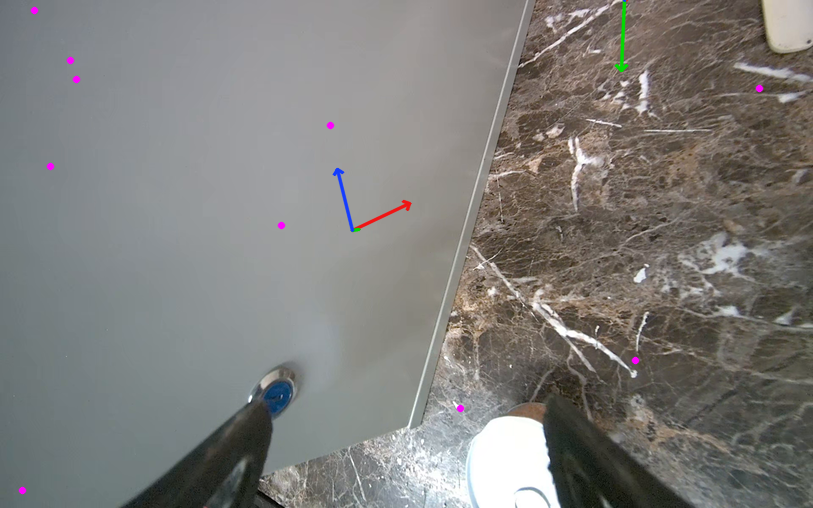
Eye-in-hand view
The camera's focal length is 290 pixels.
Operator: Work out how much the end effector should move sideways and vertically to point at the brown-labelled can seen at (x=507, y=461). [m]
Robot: 0.065 metres to the right and 0.105 metres down in the gripper frame.
